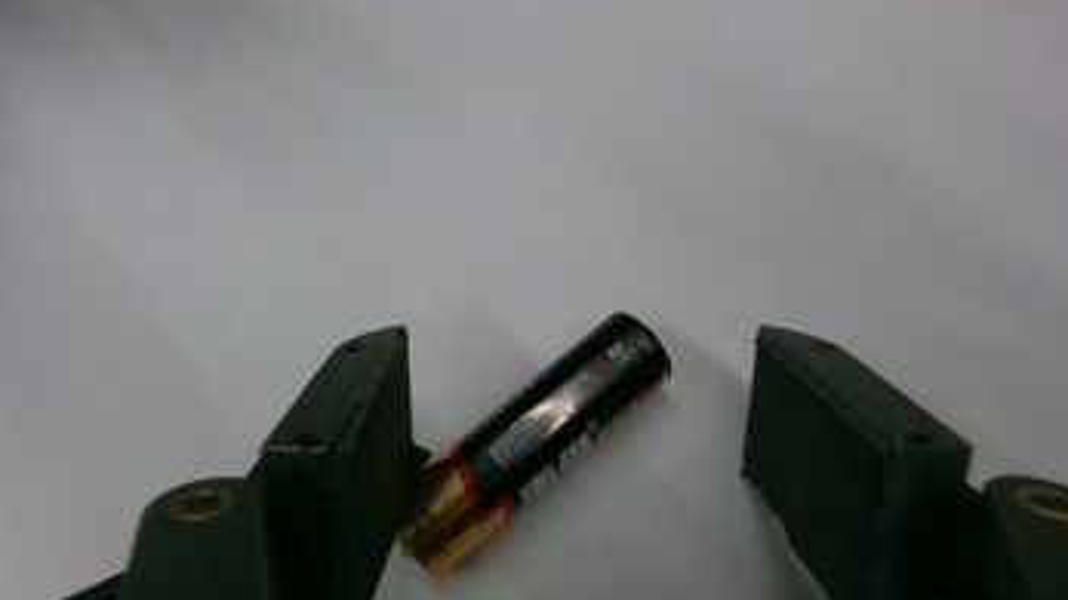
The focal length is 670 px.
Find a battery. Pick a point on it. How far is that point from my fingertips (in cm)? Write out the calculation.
Where the fingertips would meet: at (578, 373), depth ≈ 11.2 cm
Battery: at (537, 441), depth ≈ 10.1 cm
Ahead = object depth - fingertip depth = 10.1 - 11.2 = -1.1 cm
Right of the fingertips ≈ -0.7 cm
Down from the fingertips ≈ 1.0 cm
Total distance = √(ahead² + right² + down²) = √((-1.1)² + (-0.7)² + 1.0²) = 1.6 cm
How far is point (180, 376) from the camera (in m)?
0.124
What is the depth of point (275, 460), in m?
0.062
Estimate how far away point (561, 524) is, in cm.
10.4
